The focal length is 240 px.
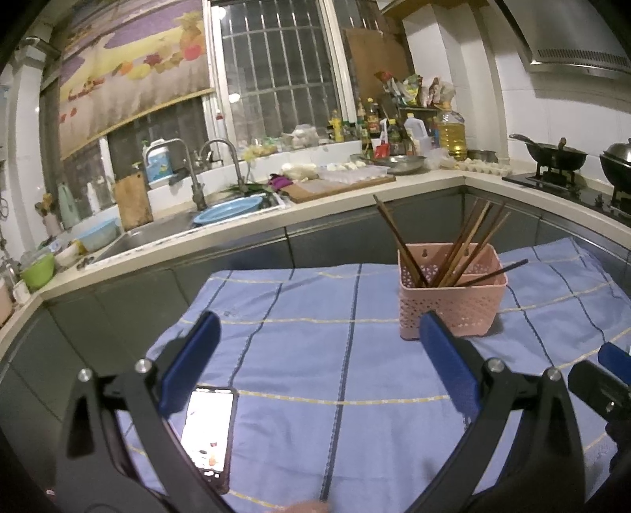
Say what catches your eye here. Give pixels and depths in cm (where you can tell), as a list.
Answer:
- counter (236, 229): 66.2 cm
- barred window (275, 75)
- wok (552, 152)
- blue basin (228, 208)
- sink (157, 233): 83.8 cm
- blue checked cloth (315, 355): 34.2 cm

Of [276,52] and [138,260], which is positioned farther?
[276,52]

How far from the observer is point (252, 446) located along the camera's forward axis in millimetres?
216

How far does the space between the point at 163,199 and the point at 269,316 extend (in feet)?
3.155

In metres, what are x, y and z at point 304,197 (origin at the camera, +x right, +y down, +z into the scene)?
(-0.048, -0.166, 0.762)

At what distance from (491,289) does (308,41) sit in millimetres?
1641

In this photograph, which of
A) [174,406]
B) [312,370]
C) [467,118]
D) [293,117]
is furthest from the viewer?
[293,117]

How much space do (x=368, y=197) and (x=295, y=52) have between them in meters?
1.156

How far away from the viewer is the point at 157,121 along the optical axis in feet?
3.066

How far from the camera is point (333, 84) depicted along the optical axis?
1216mm

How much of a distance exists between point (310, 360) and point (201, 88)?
4.257 ft

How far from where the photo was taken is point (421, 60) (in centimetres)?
104.0

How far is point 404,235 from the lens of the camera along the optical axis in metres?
0.845

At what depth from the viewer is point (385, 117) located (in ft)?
3.852

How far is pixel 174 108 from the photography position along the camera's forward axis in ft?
3.098

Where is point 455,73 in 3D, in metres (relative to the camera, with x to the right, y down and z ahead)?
(0.744, -0.961, 0.915)

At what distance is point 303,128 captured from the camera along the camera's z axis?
1.123 m

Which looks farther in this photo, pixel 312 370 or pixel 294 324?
pixel 294 324
